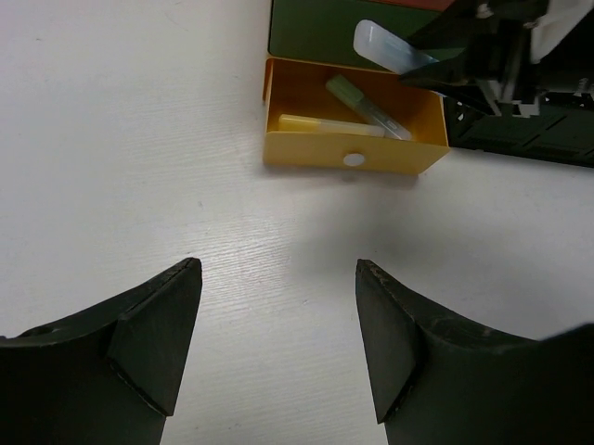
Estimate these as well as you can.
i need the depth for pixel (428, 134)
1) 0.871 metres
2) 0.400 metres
2
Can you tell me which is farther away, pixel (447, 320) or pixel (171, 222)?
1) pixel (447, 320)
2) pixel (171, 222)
2
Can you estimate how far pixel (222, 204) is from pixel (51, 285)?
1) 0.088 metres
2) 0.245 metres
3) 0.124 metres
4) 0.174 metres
4
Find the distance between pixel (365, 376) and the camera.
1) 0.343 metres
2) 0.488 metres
1
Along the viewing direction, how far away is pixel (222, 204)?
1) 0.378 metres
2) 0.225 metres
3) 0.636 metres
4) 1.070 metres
1
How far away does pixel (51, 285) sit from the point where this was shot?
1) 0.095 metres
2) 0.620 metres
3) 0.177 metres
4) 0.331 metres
4
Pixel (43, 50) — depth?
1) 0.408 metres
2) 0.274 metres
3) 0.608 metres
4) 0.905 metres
1
